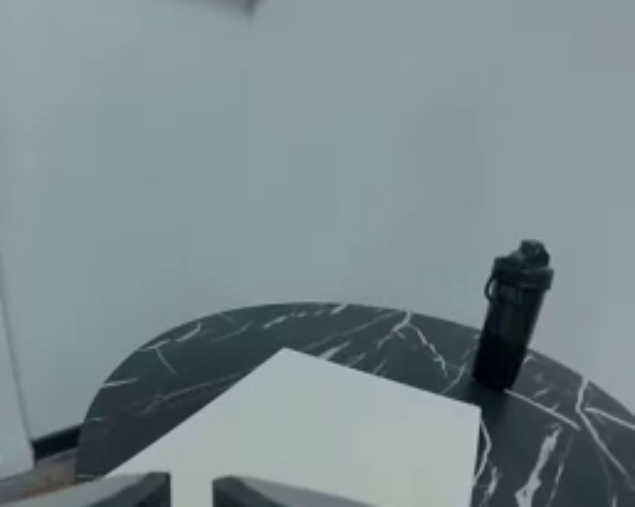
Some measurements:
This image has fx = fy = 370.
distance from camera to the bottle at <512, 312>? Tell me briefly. I'd estimate 56.1 centimetres.
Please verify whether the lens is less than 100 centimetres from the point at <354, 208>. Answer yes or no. no
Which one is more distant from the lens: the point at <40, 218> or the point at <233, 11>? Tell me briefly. I'd go with the point at <233, 11>.
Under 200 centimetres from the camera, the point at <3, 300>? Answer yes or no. yes
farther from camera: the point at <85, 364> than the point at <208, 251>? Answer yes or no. no
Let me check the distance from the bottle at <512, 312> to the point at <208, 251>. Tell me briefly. It comes to 111.1 centimetres.
